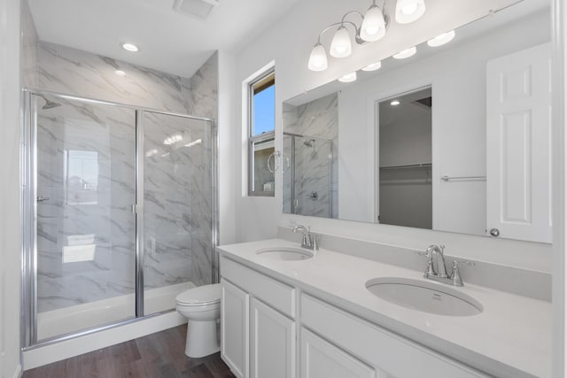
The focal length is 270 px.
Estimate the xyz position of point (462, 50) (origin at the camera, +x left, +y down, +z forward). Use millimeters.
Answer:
(-770, -596, 1178)

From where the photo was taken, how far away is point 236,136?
279 centimetres

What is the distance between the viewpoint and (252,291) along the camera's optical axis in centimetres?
150

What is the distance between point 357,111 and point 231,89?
5.29 feet

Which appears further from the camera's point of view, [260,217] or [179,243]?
[179,243]

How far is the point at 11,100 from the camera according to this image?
1.62 m

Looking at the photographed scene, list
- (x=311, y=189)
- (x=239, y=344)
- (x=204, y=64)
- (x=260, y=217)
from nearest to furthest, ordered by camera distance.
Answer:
(x=239, y=344) < (x=311, y=189) < (x=260, y=217) < (x=204, y=64)

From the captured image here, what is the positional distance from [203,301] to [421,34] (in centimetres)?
211

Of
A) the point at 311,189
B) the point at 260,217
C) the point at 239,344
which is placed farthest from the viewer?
the point at 260,217

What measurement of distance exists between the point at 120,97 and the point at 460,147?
3.19 m

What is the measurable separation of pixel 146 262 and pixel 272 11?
104 inches

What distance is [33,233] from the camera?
1.93 metres

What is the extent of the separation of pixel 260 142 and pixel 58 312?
7.85 feet

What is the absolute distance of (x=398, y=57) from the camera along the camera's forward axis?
4.58ft

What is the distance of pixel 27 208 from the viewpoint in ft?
6.14

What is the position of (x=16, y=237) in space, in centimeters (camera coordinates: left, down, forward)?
(166, 30, 170)

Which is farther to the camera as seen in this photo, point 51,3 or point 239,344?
point 51,3

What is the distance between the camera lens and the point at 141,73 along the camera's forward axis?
308cm

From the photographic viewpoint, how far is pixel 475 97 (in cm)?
113

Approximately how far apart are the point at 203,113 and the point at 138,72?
0.85 metres

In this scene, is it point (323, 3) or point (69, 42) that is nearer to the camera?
point (323, 3)

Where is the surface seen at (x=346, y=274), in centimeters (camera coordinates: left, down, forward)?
(-28, 38, 122)

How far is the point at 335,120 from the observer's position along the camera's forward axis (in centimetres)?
177
